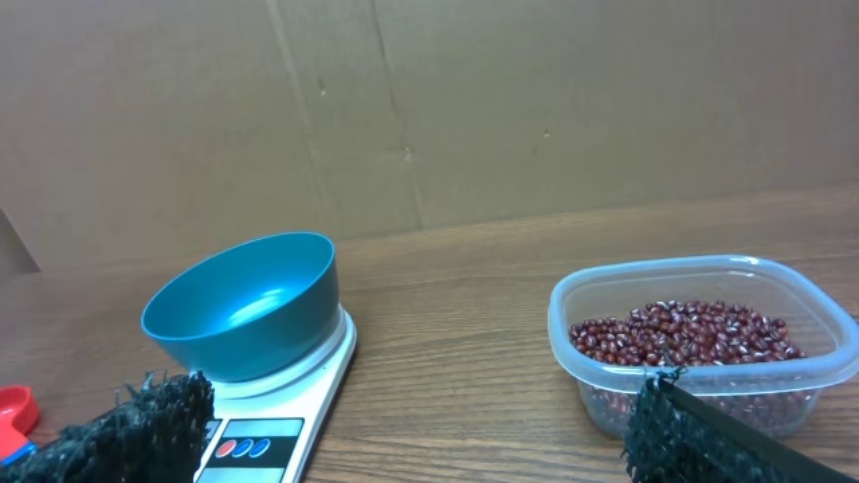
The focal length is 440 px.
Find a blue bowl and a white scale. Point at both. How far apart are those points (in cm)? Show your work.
Blue bowl: at (210, 303), depth ≈ 42.9 cm
White scale: at (273, 408), depth ≈ 34.2 cm
Gap across the image ≈ 11.6 cm
Depth gap = 42.9 - 34.2 = 8.7 cm
Distance = √(gap across the image² + depth gap²) = √(11.6² + 8.7²) = 14.5 cm
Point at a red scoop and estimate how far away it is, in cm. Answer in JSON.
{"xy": [22, 420], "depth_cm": 40.4}
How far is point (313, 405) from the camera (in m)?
0.337
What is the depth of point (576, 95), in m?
0.539
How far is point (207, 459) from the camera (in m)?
0.315
